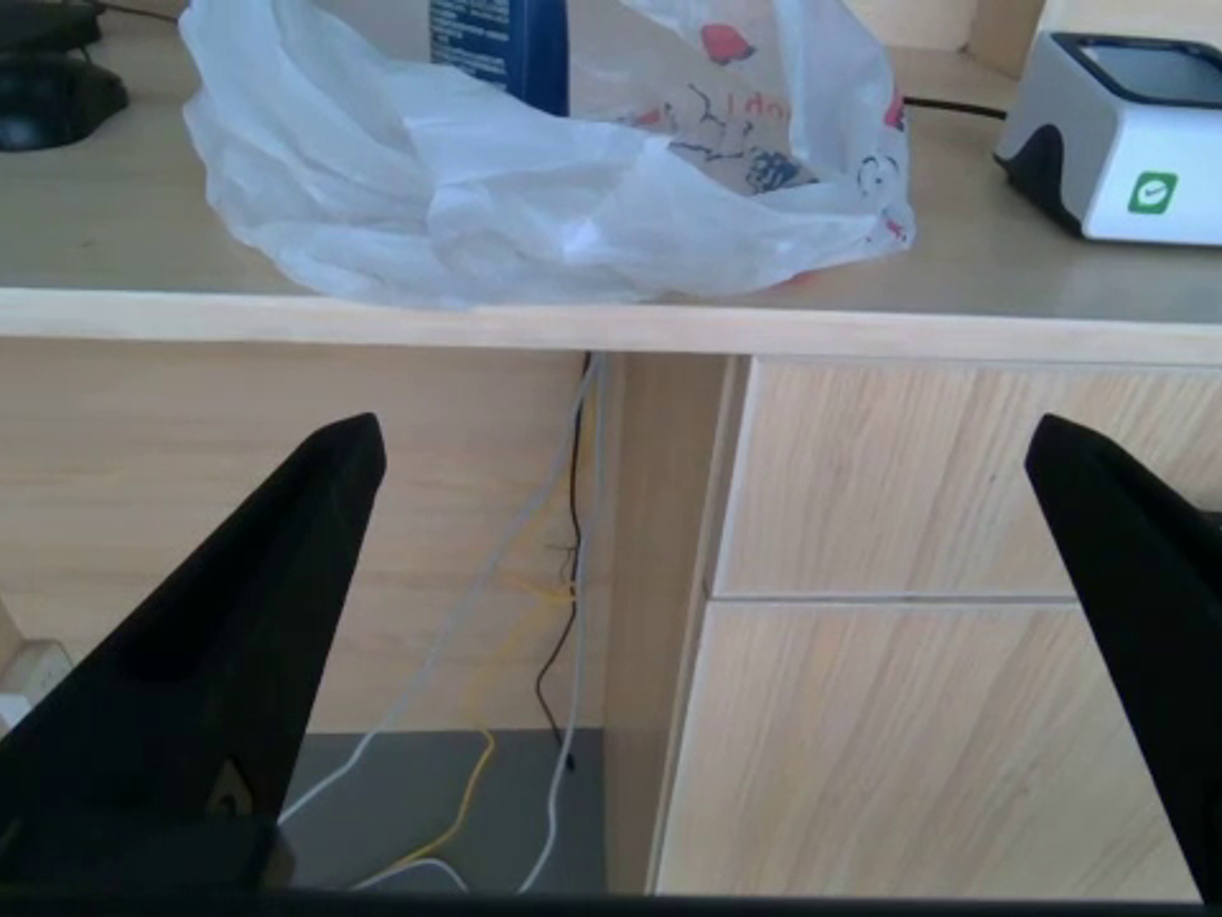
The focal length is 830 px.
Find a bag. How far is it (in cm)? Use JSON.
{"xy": [502, 212], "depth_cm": 20.5}
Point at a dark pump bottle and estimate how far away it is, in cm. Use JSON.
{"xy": [495, 36], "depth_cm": 30.4}
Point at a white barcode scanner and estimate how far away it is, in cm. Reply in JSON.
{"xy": [1157, 149], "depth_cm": 34.1}
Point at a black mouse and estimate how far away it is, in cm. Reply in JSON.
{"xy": [36, 100], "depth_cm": 38.1}
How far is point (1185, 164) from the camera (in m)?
0.345
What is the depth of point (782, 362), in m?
0.306
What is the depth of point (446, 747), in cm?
112.7
